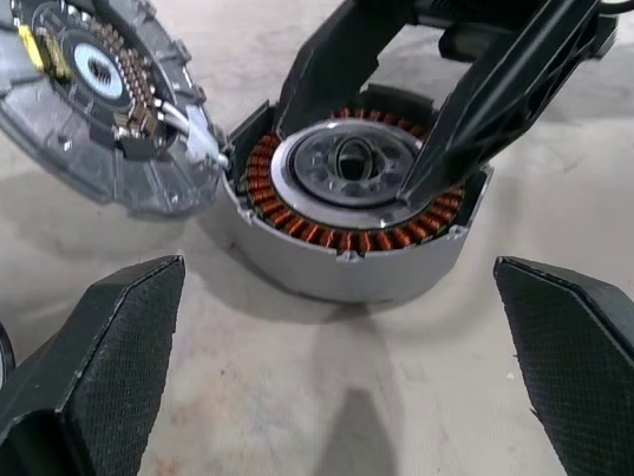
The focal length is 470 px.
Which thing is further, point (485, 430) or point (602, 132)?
point (602, 132)

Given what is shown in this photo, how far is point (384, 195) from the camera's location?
15.1cm

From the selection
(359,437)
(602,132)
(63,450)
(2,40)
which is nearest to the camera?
(63,450)

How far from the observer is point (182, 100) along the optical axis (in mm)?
143

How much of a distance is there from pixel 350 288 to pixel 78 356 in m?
0.09

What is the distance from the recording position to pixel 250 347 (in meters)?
0.15

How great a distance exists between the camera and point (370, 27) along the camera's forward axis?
0.537 feet

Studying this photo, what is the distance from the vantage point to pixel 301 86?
6.01 inches

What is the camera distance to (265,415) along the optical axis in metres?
0.13

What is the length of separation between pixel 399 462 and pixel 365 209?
7.4cm

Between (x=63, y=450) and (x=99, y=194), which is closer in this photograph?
(x=63, y=450)

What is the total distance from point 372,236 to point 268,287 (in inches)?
1.64

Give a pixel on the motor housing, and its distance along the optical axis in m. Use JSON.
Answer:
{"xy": [352, 213], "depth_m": 0.148}

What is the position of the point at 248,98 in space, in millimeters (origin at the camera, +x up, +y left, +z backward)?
(68, 33, -226)

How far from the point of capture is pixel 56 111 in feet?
0.31

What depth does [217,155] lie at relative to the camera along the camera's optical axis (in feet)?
0.47

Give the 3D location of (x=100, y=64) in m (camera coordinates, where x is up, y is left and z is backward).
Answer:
(0.046, 0.057, -0.120)

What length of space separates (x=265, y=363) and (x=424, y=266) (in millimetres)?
57
